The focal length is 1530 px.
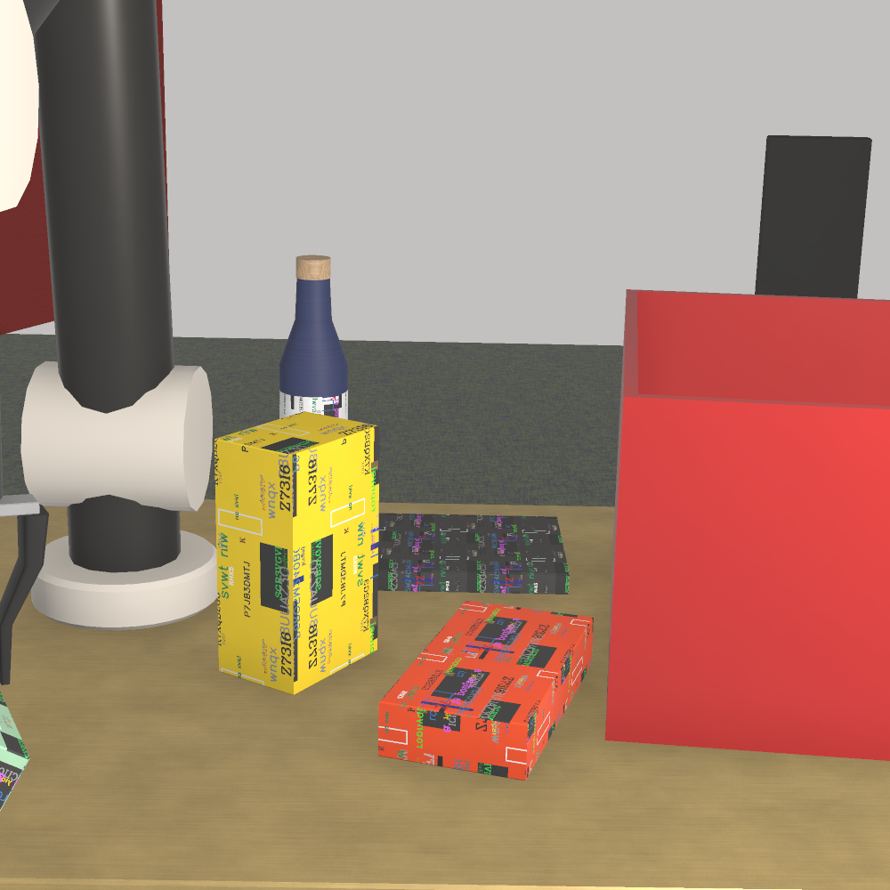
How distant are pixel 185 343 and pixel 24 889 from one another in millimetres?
4953

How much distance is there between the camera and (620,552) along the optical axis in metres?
0.917

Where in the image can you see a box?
[487, 690]

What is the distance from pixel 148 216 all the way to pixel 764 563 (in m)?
0.477

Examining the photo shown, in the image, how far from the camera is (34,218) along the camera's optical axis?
580.9cm

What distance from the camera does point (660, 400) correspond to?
0.890 meters

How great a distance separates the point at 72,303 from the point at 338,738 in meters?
0.358

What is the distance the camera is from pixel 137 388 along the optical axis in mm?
1084

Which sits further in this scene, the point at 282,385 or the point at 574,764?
the point at 282,385

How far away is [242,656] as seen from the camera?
1022mm

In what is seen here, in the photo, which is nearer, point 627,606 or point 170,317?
point 627,606

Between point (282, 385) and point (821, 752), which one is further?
point (282, 385)

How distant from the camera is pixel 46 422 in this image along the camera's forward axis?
1083 millimetres

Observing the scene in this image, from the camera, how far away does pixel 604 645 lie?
3.596 ft

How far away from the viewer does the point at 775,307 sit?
4.058ft

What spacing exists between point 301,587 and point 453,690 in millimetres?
128

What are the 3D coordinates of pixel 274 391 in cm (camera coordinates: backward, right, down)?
(-494.7, -55.2, -17.4)

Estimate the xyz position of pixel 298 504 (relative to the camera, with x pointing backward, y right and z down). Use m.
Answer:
(-0.974, -0.093, 0.038)
